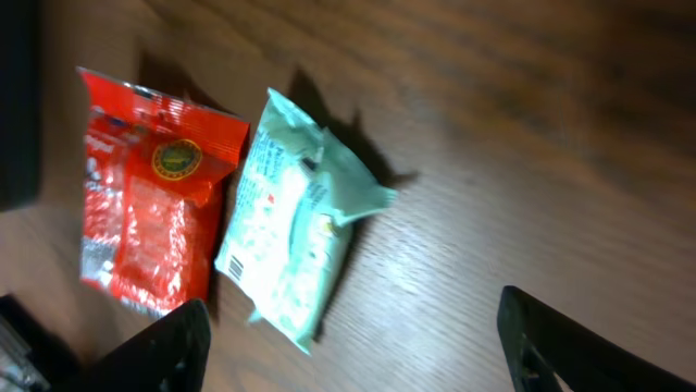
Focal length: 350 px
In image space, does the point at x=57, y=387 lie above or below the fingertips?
below
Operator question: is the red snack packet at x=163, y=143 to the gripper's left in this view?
yes
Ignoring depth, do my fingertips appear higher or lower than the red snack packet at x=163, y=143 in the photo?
lower
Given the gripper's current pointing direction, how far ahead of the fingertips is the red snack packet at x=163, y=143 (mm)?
about 133 mm
